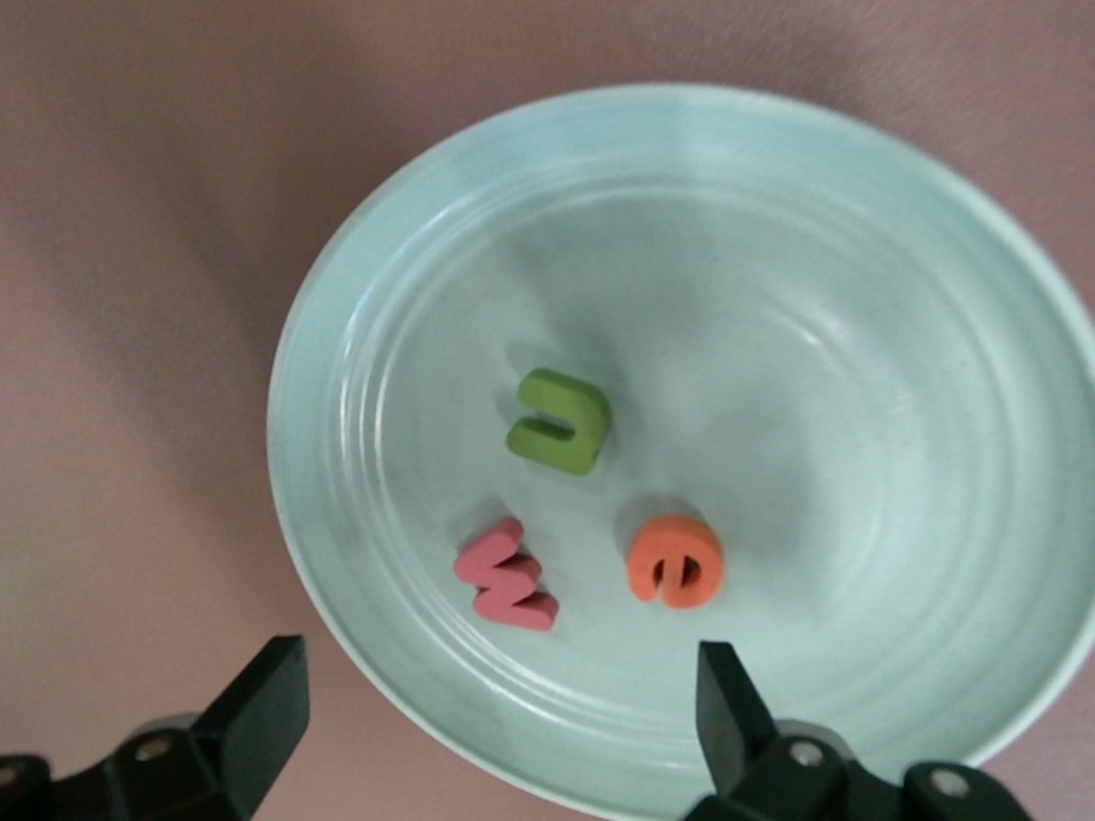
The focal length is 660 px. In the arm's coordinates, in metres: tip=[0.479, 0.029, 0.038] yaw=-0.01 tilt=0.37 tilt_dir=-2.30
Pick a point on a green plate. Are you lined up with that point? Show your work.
Green plate: at (856, 238)
Spot straight below the gripper: (540, 577)
Error right in the picture ≈ 0.070 m
Error up in the picture ≈ 0.099 m
Picture right, in the arm's axes = (cos(yaw), sin(yaw)) = (cos(-0.01), sin(-0.01)) = (1.000, -0.010)
Picture up, in the arm's axes = (-sin(yaw), cos(yaw)) = (0.010, 1.000)
Move = error right × picture right + error up × picture up = 0.070 × (1.000, -0.010) + 0.099 × (0.010, 1.000) = (0.071, 0.098) m
New position = tip + move = (0.479, 0.029) + (0.071, 0.098) = (0.550, 0.127) m
Length of the move = √(0.071² + 0.098²) = 0.121 m
Lined up (within 0.02 m)? 0.121 ≥ 0.02, so no
